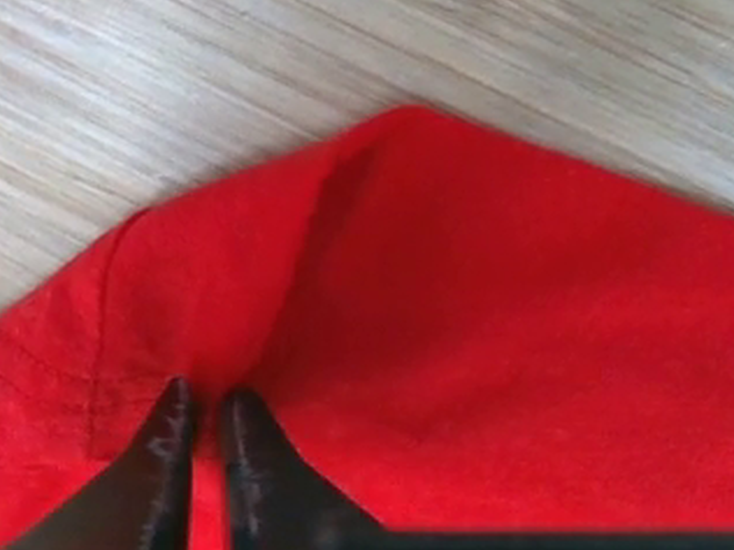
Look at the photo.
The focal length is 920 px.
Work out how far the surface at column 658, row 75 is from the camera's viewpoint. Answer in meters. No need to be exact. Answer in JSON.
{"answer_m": 0.12}
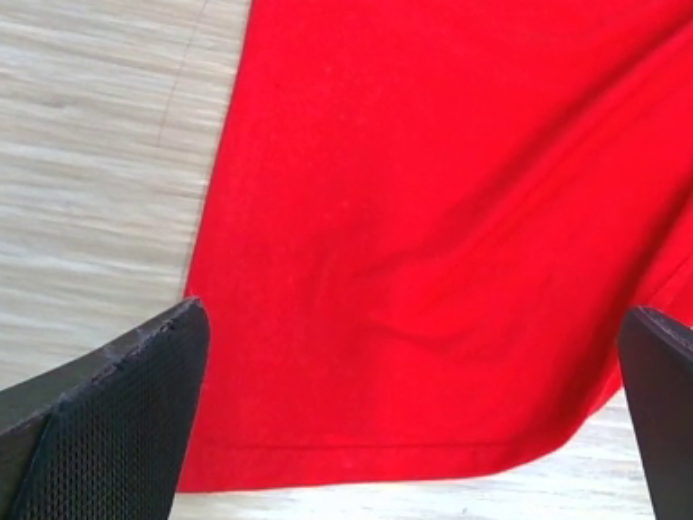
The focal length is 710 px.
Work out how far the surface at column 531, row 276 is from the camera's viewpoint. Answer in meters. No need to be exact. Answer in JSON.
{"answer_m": 0.38}
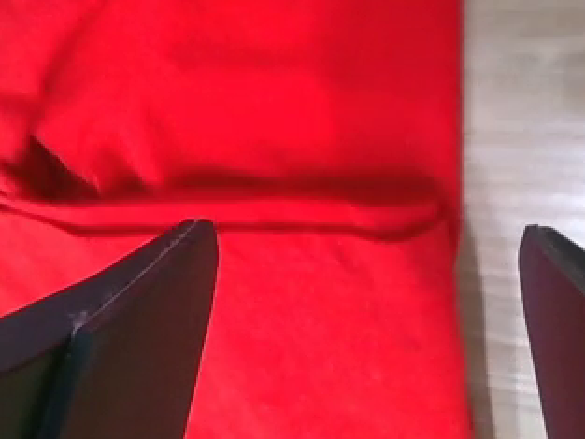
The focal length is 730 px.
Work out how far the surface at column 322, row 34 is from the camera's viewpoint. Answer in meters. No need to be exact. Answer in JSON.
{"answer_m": 0.19}
